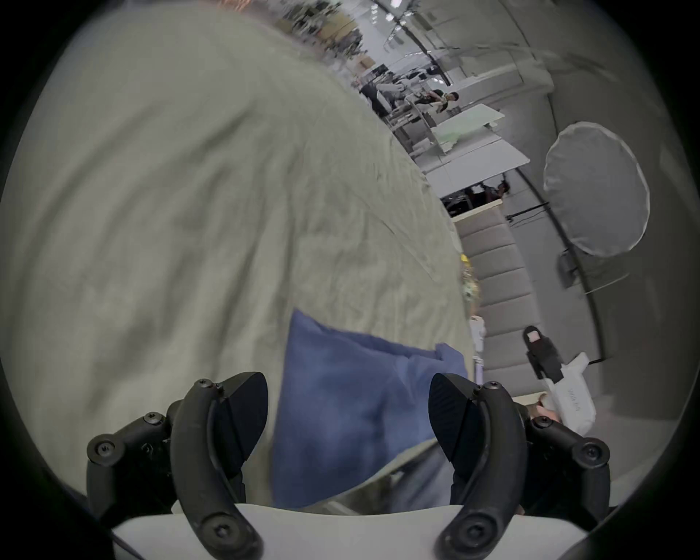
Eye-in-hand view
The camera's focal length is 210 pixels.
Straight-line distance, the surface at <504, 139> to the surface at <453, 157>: 99 cm.
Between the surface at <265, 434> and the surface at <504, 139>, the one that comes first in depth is the surface at <265, 434>.
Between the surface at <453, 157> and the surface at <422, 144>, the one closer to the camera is the surface at <453, 157>.
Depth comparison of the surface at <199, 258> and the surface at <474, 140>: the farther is the surface at <474, 140>.
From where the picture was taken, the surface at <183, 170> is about 11 cm away.
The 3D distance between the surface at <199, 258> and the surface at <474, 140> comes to 431 cm.
